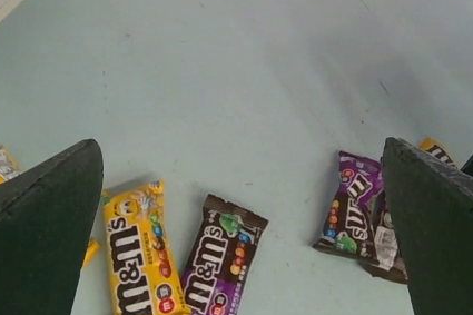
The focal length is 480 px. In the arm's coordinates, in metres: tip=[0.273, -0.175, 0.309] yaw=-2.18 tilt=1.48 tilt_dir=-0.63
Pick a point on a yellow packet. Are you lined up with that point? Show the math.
Yellow packet: pixel (150, 308)
Going straight down, the gripper lands at: (143, 308)
Gap right in the image ≈ 0.005 m
Gap up in the image ≈ 0.000 m
Image right, in the arm's axes = (cos(yaw), sin(yaw)) = (cos(-2.18), sin(-2.18)) = (-0.572, -0.820)
Image up, in the arm's axes = (-sin(yaw), cos(yaw)) = (0.820, -0.572)
Move = gap right × image right + gap up × image up = 0.005 × (-0.572, -0.820) + 0.000 × (0.820, -0.572) = (-0.003, -0.004) m
New position = tip + move = (0.273, -0.175) + (-0.003, -0.004) = (0.270, -0.179) m
Length of the move = √((-0.003)² + (-0.004)²) = 0.005 m
Lined up (within 0.02 m)? 0.005 < 0.02, so yes
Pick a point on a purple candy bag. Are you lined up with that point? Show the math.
Purple candy bag: pixel (232, 228)
Going straight down, the gripper lands at: (143, 308)
Gap right in the image ≈ 0.072 m
Gap up in the image ≈ 0.072 m
Image right, in the arm's axes = (cos(yaw), sin(yaw)) = (cos(-2.18), sin(-2.18)) = (-0.572, -0.820)
Image up, in the arm's axes = (-sin(yaw), cos(yaw)) = (0.820, -0.572)
Move = gap right × image right + gap up × image up = 0.072 × (-0.572, -0.820) + 0.072 × (0.820, -0.572) = (0.018, -0.100) m
New position = tip + move = (0.273, -0.175) + (0.018, -0.100) = (0.291, -0.275) m
Length of the move = √(0.018² + (-0.100)²) = 0.102 m
Lined up (within 0.02 m)? 0.102 ≥ 0.02, so no
